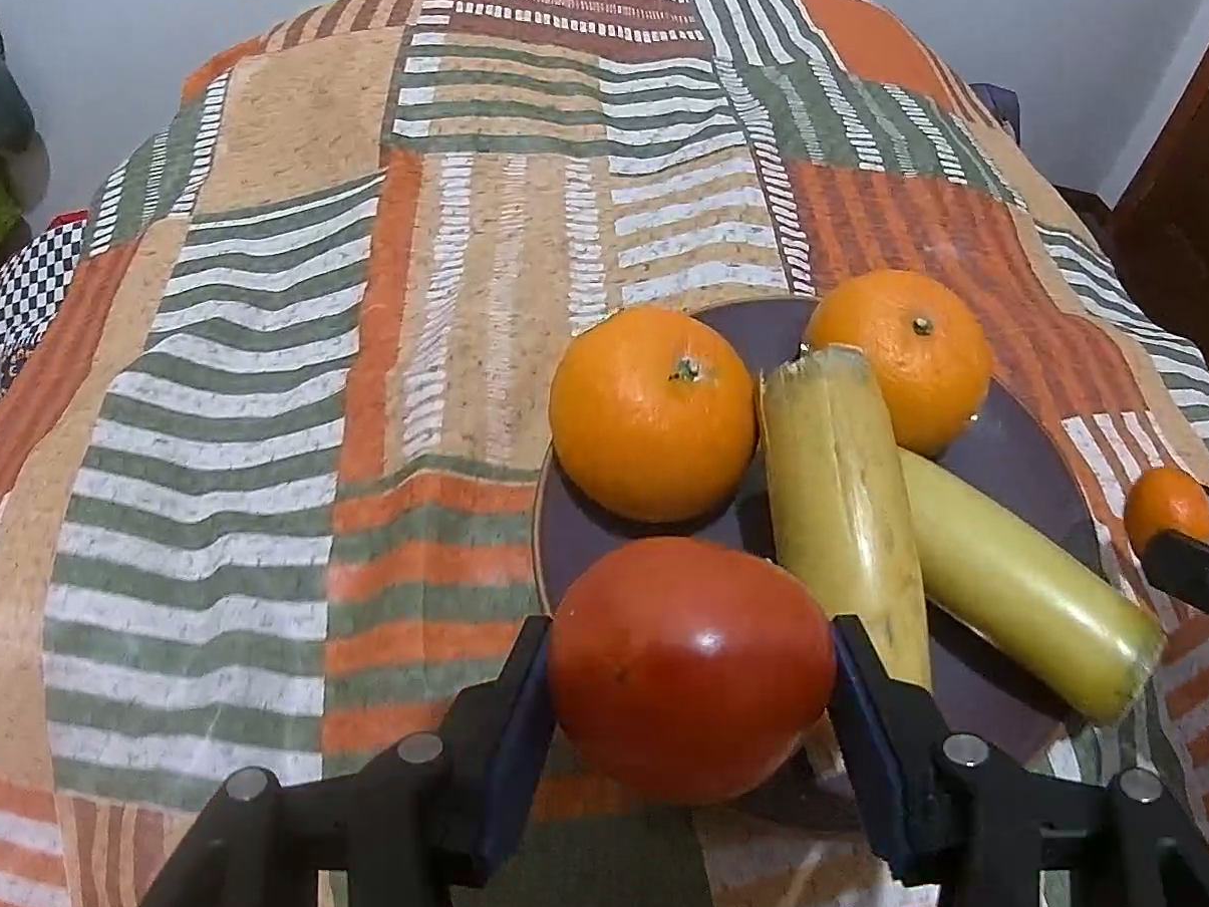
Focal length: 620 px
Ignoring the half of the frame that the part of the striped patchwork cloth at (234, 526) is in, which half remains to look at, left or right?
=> right
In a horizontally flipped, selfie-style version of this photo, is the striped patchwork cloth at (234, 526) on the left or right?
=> right
